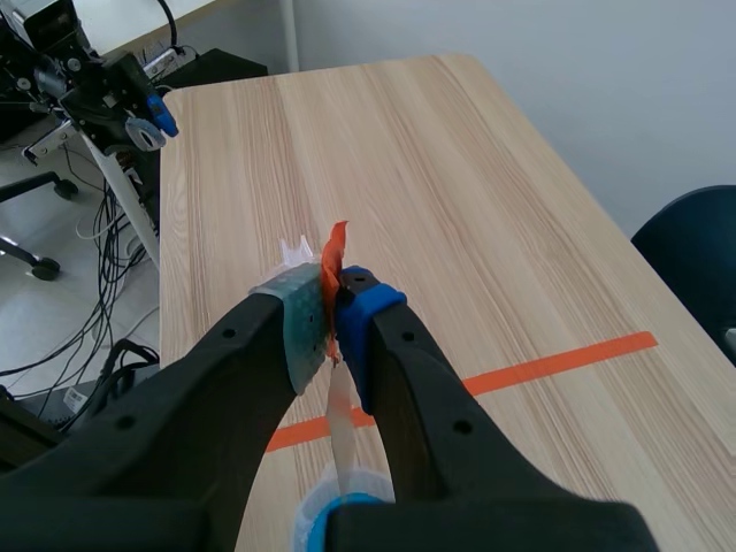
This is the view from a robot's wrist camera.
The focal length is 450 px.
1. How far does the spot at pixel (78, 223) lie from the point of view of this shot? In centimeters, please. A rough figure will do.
156cm
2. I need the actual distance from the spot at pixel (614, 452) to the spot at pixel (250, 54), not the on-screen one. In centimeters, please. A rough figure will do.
146cm
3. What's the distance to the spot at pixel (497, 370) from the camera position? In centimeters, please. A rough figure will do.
48cm
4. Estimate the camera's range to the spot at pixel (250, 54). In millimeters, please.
1417mm
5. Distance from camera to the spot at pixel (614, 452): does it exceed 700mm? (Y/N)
N
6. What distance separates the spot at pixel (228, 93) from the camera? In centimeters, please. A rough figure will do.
79cm
